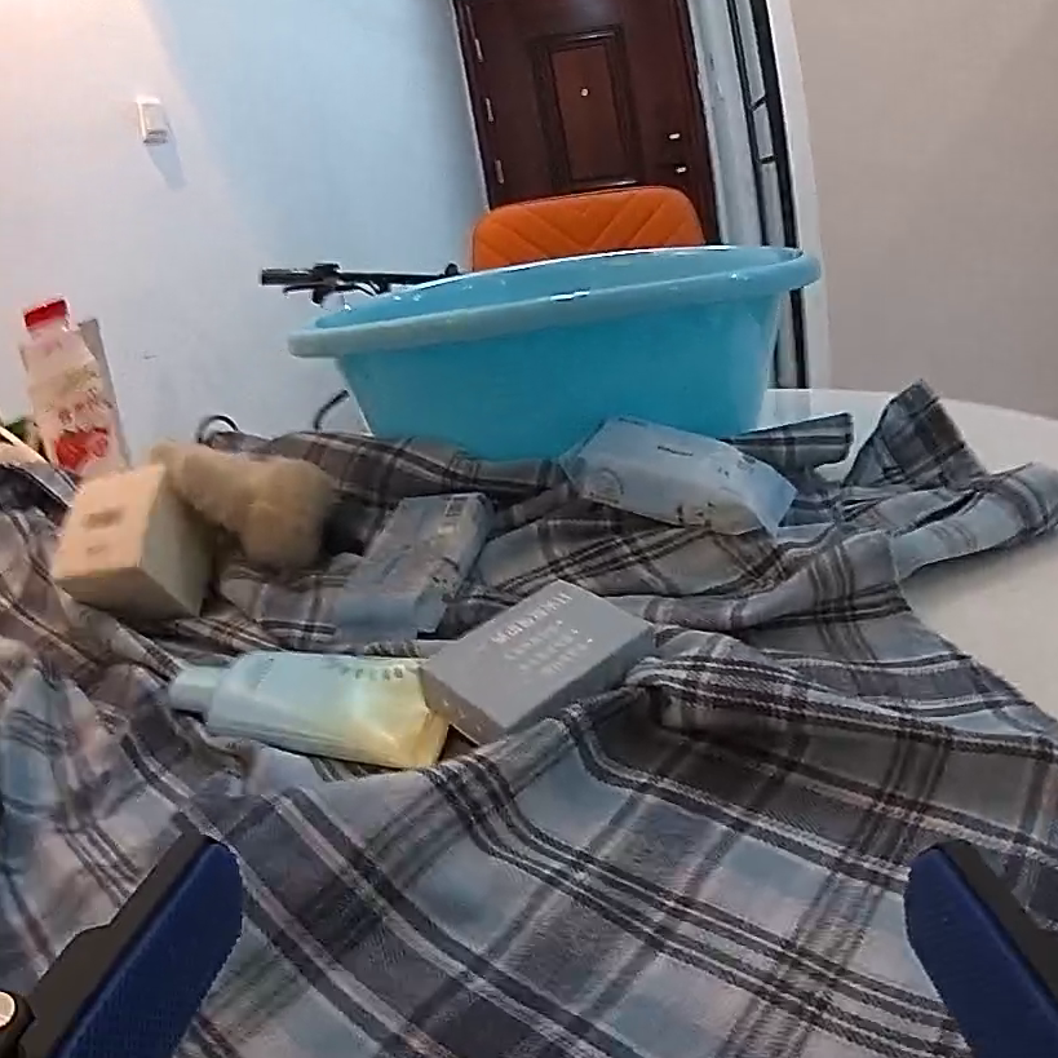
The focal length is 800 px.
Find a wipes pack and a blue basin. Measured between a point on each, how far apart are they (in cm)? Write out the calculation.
Wipes pack: at (676, 476), depth ≈ 31.2 cm
Blue basin: at (572, 359), depth ≈ 33.1 cm
Gap across the image ≈ 6.8 cm
Depth gap = 33.1 − 31.2 = 1.9 cm
Straight-line distance = √(gap across the image² + depth gap²) = √(6.8² + 1.9²) = 7.1 cm
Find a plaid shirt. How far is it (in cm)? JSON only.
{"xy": [572, 915], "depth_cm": 18.4}
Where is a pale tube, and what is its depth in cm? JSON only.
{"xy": [327, 708], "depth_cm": 25.9}
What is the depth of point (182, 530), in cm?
35.5
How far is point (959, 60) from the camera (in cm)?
116.1
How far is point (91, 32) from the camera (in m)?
0.966
